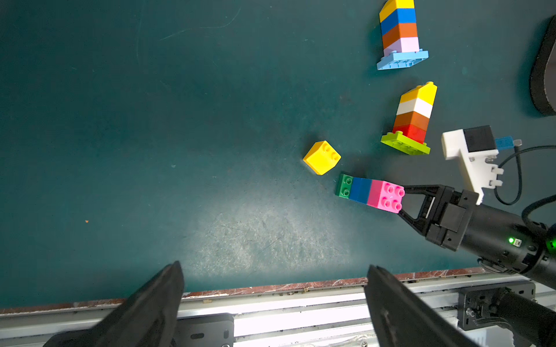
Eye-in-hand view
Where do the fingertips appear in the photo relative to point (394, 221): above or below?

Below

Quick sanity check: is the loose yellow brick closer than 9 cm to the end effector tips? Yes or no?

No

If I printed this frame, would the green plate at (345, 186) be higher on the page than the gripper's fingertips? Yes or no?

Yes

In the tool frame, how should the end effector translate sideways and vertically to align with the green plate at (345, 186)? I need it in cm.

10.0 cm right; 5.9 cm down

